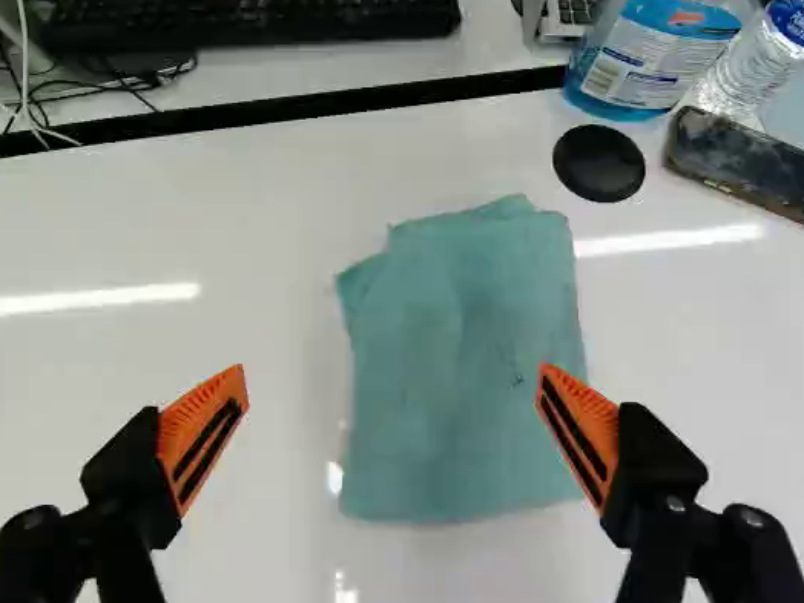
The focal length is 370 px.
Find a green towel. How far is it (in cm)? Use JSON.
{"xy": [465, 370], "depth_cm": 28.1}
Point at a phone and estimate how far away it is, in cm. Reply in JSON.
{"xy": [749, 166], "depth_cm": 34.7}
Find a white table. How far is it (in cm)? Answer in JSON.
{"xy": [80, 415], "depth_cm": 29.9}
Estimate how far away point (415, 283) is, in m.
0.309
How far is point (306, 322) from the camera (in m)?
0.319
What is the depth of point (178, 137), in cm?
37.9
